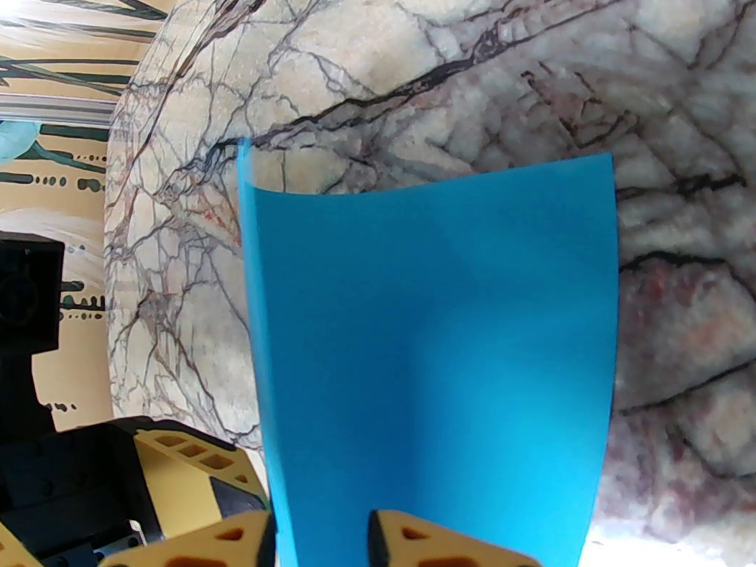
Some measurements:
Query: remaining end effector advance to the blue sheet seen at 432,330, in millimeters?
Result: Roughly 58 millimeters.
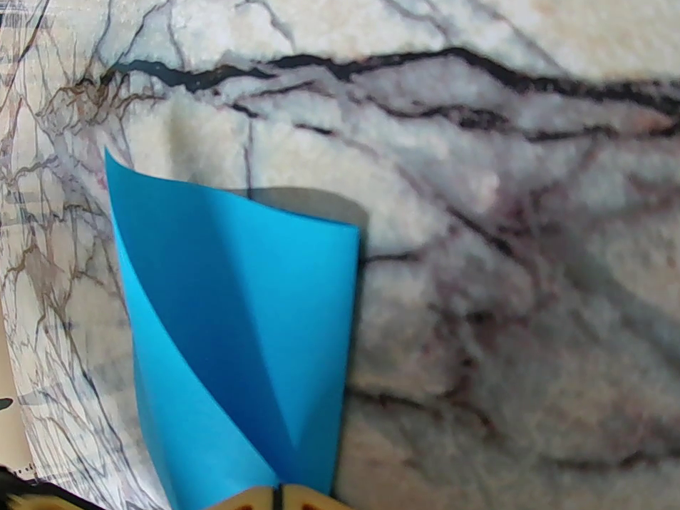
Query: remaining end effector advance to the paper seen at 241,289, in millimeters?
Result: Roughly 22 millimeters.
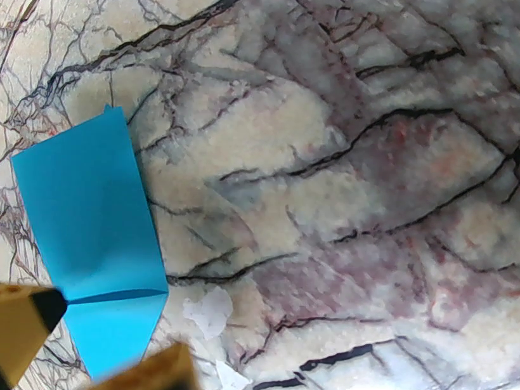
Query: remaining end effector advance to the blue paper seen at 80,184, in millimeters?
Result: Roughly 137 millimeters.
